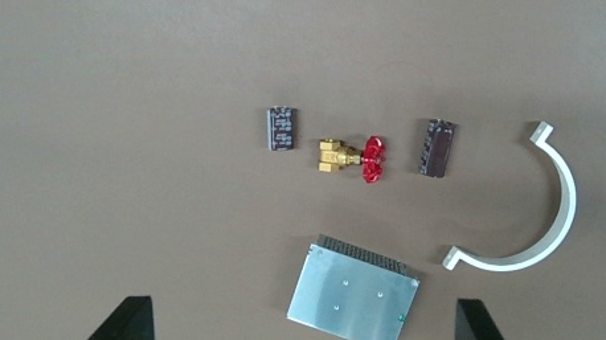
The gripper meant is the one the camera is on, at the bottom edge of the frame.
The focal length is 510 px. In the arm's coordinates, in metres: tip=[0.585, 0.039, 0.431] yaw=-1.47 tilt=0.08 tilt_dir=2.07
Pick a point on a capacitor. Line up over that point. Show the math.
Capacitor: pixel (438, 150)
Going straight down, the gripper lands at: (354, 141)
Gap right in the picture ≈ 0.094 m
Gap up in the picture ≈ -0.007 m
Picture right, in the arm's axes = (cos(yaw), sin(yaw)) = (cos(-1.47), sin(-1.47)) = (0.101, -0.995)
Picture up, in the arm's axes = (-sin(yaw), cos(yaw)) = (0.995, 0.101)
Move = gap right × picture right + gap up × picture up = 0.094 × (0.101, -0.995) + (-0.007) × (0.995, 0.101) = (0.003, -0.094) m
New position = tip + move = (0.585, 0.039) + (0.003, -0.094) = (0.588, -0.055) m
Distance to move = √(0.003² + (-0.094)²) = 0.094 m
Already lined up (within 0.02 m)? 0.094 ≥ 0.02, so no
